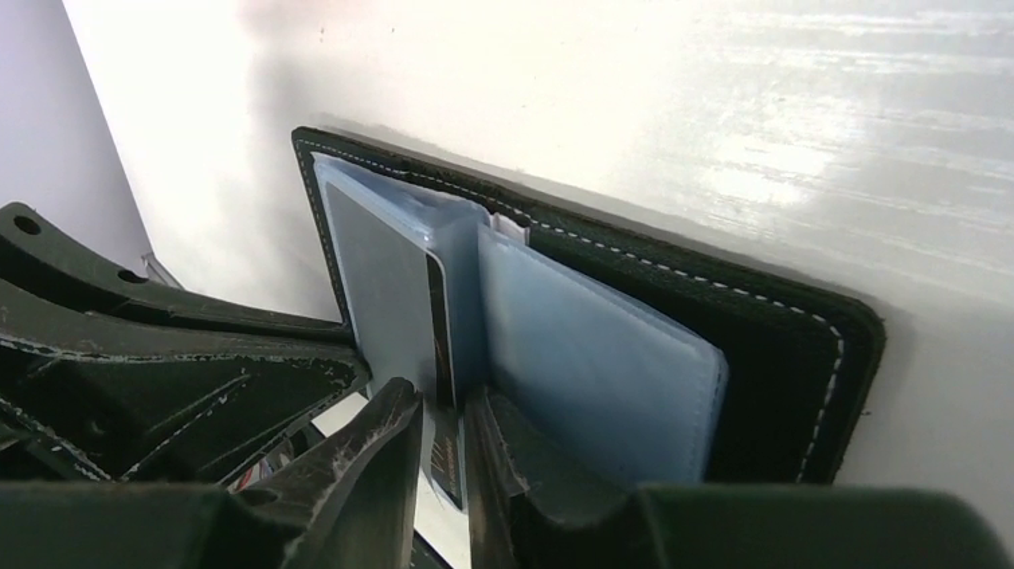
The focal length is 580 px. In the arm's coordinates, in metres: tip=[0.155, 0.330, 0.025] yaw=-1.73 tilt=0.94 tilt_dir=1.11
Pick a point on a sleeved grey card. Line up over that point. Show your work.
Sleeved grey card: at (387, 287)
Spot straight below the gripper: (443, 389)
Gap right in the image ≈ -0.023 m
Gap up in the image ≈ 0.019 m
Image right, in the arm's axes = (cos(yaw), sin(yaw)) = (cos(-1.73), sin(-1.73)) = (-0.159, -0.987)
Image up, in the arm's axes = (-sin(yaw), cos(yaw)) = (0.987, -0.159)
Move = gap right × image right + gap up × image up = -0.023 × (-0.159, -0.987) + 0.019 × (0.987, -0.159) = (0.022, 0.020) m
Goal = tip + move = (0.155, 0.330) + (0.022, 0.020) = (0.177, 0.350) m
Length of the move = √(0.022² + 0.020²) = 0.030 m
Lined up before the move (within 0.02 m)? 0.030 ≥ 0.02, so no
